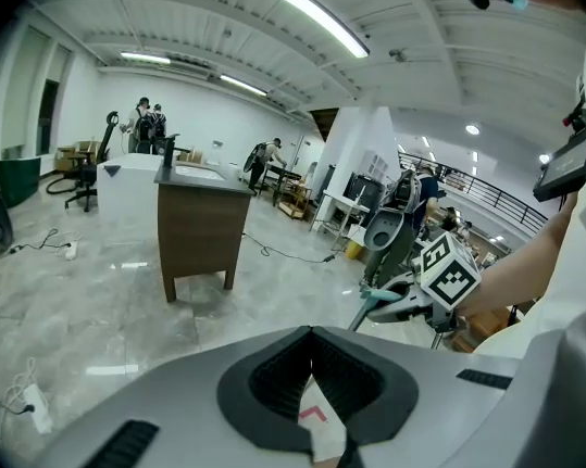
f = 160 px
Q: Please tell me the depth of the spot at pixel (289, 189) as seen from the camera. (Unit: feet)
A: Approximately 12.5 feet
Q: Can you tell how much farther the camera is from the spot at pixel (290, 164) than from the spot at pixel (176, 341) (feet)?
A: Approximately 16.7 feet
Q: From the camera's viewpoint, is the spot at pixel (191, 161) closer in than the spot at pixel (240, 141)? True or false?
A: True
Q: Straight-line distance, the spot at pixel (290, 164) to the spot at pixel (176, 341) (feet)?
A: Approximately 19.5 feet
